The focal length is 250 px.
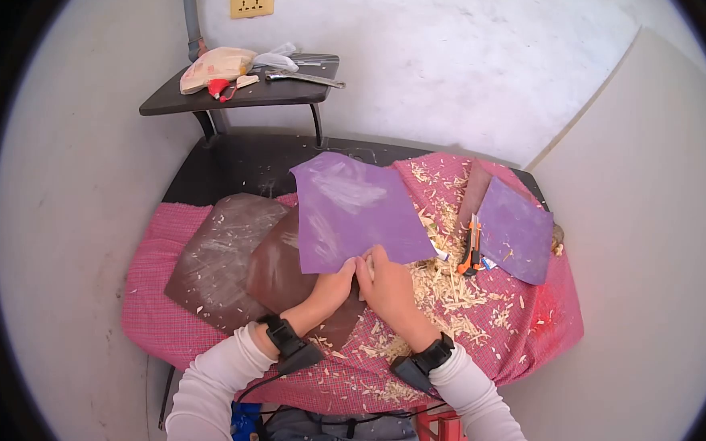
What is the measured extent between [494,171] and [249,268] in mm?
682

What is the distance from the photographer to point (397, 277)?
344 mm

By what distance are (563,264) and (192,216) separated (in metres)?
0.922

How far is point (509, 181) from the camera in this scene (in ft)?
2.031

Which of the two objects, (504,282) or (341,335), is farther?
(504,282)

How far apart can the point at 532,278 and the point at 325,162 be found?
0.498m

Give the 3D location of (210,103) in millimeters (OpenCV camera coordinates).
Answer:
(-239, -194, 326)

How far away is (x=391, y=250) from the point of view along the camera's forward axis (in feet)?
1.393

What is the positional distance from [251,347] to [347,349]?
0.486 ft

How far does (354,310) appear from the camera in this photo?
1.269 feet

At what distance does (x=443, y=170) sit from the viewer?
2.010ft

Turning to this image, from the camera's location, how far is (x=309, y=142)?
2.026 ft

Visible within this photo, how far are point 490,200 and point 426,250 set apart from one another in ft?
0.860

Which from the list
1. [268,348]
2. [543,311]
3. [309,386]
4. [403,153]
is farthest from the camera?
[403,153]

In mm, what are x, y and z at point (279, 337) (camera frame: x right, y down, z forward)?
(-101, 157, 297)

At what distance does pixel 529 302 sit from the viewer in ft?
1.308

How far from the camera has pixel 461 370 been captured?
0.285 m

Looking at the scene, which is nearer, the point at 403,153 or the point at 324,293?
the point at 324,293

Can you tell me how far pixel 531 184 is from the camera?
65.0 cm

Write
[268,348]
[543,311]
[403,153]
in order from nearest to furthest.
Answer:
[268,348], [543,311], [403,153]

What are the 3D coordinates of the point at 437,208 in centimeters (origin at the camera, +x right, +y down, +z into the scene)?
(18.8, -2.9, 53.1)

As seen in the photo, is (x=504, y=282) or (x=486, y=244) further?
(x=486, y=244)

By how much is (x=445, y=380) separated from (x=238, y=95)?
20.64 inches
